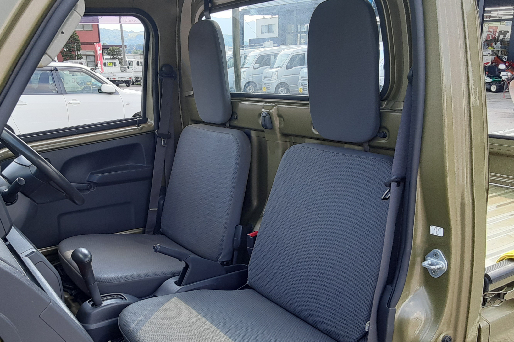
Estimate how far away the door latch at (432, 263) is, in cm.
96.9
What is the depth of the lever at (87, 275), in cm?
130.8
